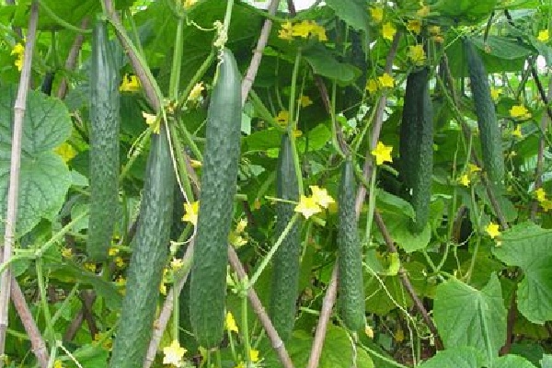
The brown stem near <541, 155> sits 2.22 m from the camera.
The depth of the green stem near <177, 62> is 1.42 m.
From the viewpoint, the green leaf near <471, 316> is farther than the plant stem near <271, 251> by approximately 0.34 m.
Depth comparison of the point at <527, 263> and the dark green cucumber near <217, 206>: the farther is the point at <527, 263>.
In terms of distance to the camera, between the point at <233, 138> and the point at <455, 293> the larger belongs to the point at <455, 293>.
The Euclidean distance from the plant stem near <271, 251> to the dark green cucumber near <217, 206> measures 0.20 m.
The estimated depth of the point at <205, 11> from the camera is 1.72 m.
